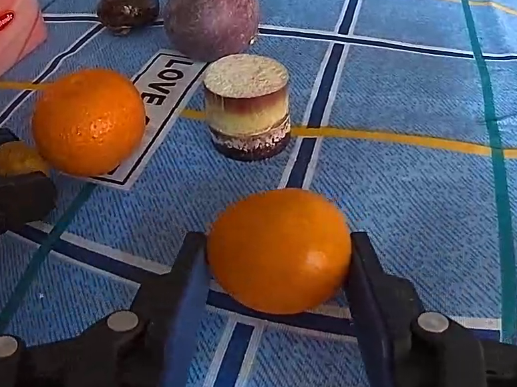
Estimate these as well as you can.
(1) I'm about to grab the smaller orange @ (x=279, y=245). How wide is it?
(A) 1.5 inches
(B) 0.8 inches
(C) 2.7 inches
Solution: A
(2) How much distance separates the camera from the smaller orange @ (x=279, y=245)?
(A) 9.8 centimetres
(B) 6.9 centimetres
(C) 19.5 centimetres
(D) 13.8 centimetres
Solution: A
